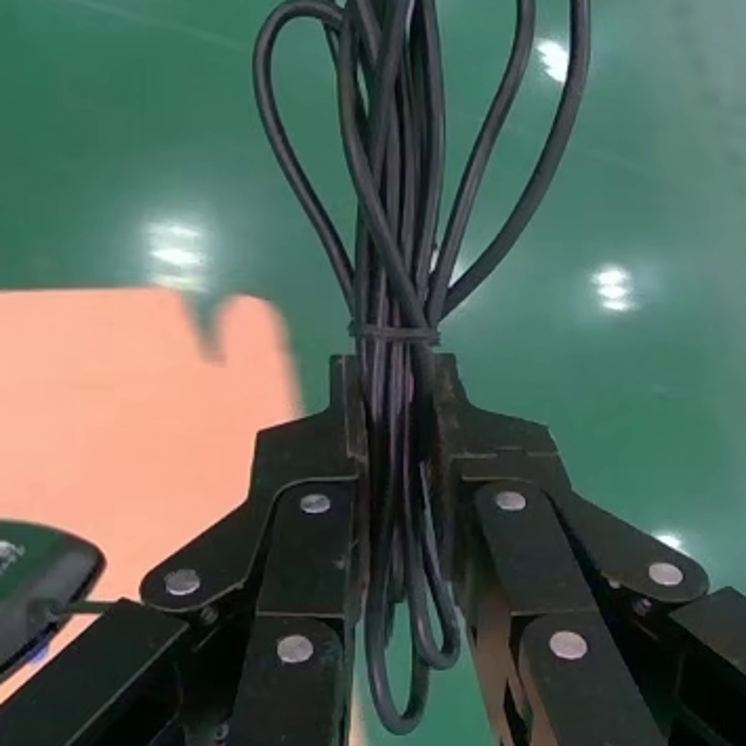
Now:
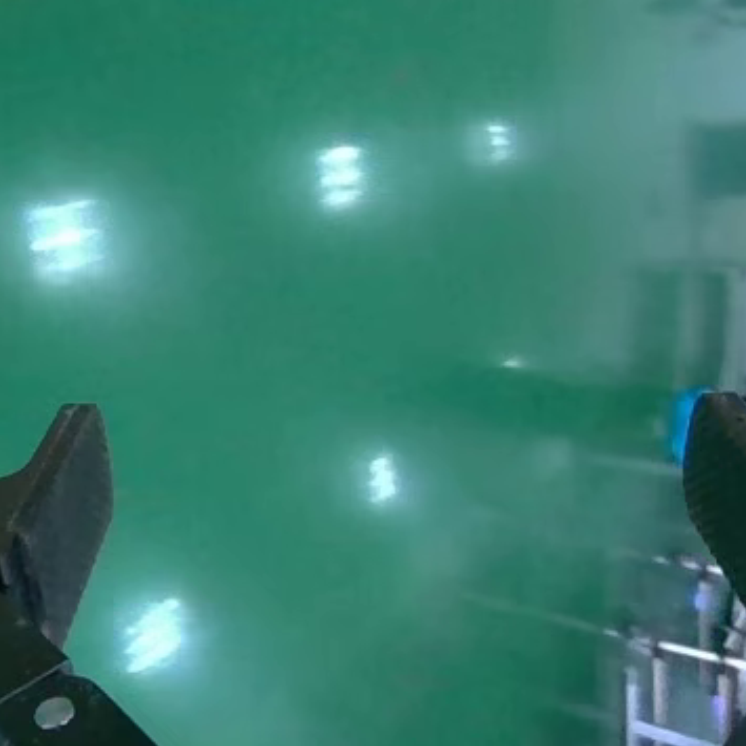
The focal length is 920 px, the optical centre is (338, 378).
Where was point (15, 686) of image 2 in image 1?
on the gripper
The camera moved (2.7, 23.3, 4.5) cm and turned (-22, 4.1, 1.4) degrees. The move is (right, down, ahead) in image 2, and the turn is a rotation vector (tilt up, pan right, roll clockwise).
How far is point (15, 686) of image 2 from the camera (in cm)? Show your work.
Same point in image 1: it moves with the camera, so can't triangulate
Estimated depth: about 8.6 cm
